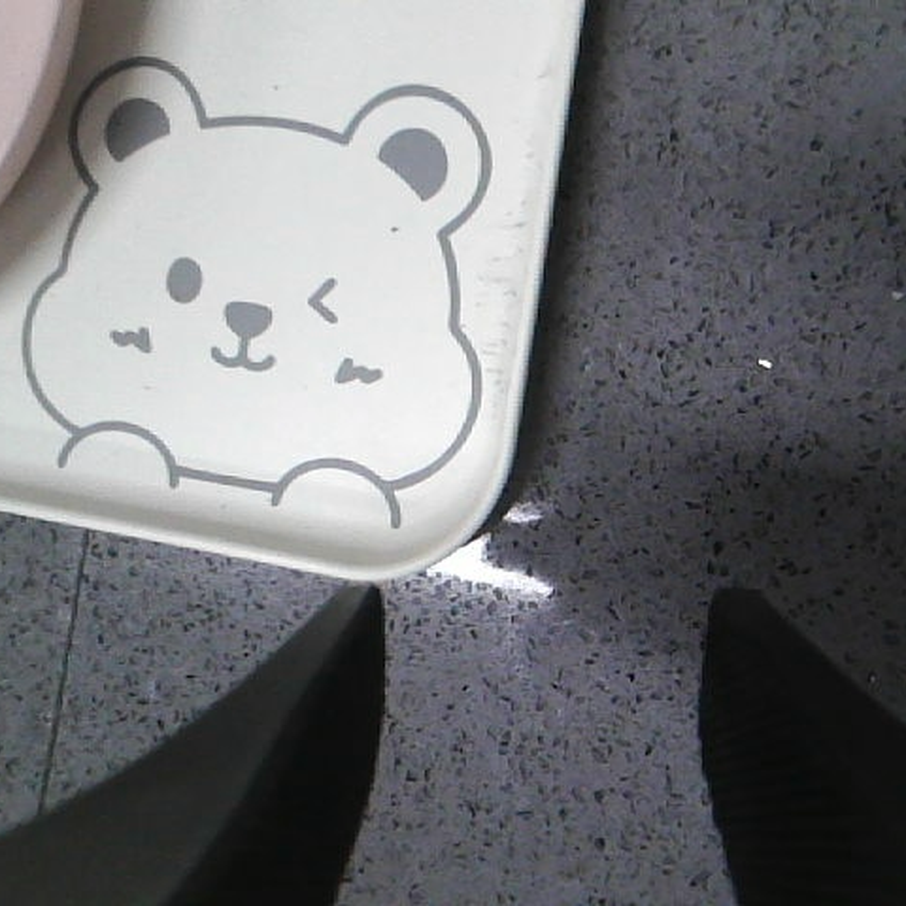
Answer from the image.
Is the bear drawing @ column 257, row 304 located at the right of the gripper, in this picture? No.
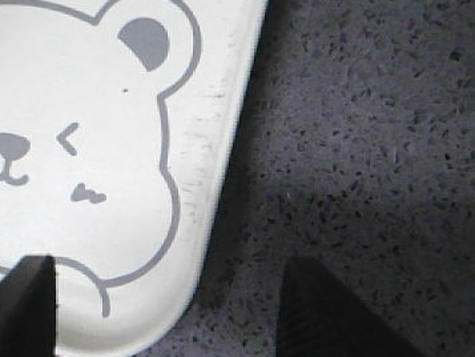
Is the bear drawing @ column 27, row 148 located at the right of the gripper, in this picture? No.
